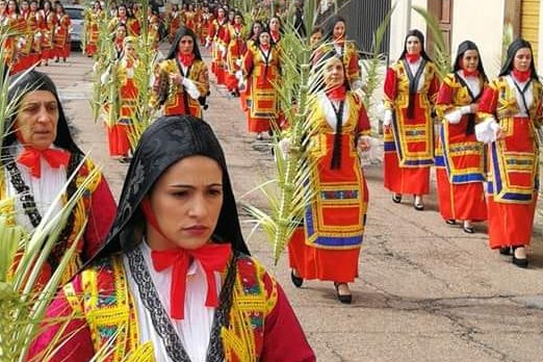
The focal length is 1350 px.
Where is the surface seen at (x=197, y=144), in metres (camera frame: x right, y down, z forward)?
(-0.18, -0.09, 3.23)

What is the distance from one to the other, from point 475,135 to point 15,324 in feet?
28.1

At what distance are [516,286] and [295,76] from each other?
2.26 metres

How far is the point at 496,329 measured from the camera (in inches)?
320

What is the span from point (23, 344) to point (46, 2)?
36730 mm

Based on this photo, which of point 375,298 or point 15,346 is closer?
point 15,346

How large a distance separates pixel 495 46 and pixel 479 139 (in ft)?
17.9

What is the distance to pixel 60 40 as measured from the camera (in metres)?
36.4

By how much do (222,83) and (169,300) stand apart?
27.3 m

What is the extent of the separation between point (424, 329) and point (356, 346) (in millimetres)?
655

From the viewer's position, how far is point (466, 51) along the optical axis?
11.3 meters

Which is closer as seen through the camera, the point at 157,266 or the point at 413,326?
the point at 157,266

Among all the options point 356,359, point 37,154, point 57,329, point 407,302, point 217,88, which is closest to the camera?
point 57,329

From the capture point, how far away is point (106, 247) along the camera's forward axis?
10.9 ft

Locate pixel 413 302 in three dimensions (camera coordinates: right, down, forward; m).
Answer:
(0.94, 0.80, 8.85)

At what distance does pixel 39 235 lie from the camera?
2.66 metres

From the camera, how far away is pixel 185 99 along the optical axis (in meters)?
14.3

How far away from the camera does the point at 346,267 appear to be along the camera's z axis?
8831 mm

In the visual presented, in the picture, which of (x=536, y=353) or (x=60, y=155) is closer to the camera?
(x=60, y=155)

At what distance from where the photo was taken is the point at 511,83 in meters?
10.2

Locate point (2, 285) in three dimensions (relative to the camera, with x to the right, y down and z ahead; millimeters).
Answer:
(-490, 191, 2452)

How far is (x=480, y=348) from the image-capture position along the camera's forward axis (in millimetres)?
7640

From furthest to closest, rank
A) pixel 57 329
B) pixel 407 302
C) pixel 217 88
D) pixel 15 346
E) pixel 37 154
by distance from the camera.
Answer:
pixel 217 88 > pixel 407 302 > pixel 37 154 > pixel 57 329 > pixel 15 346
